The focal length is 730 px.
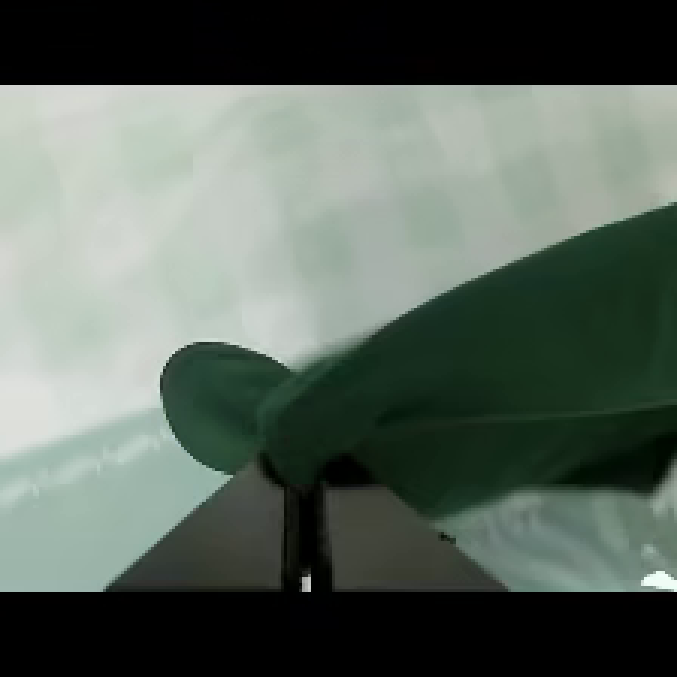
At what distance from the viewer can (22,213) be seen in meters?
0.408

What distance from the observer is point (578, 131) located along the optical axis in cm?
50.1

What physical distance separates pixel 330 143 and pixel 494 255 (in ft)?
0.427

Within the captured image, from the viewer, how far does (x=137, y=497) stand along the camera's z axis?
41.5 centimetres

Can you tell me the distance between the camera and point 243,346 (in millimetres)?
435

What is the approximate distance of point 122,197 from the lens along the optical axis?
1.387 feet

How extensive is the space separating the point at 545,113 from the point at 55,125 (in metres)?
0.317

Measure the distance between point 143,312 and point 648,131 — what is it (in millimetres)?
373

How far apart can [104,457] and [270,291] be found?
0.450 feet

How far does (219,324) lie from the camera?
0.433m

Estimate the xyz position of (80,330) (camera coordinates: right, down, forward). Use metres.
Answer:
(-0.134, -0.011, 0.412)

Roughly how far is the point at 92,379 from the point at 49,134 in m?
0.142

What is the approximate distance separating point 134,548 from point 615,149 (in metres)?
0.414

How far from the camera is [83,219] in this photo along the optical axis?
41.7 cm

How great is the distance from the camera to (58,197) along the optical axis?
0.414 metres

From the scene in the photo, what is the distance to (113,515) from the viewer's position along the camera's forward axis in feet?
1.347

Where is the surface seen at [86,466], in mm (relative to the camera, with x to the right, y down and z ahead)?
(-129, 66, 410)

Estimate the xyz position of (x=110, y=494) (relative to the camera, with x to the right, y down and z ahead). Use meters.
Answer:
(-0.116, 0.082, 0.411)
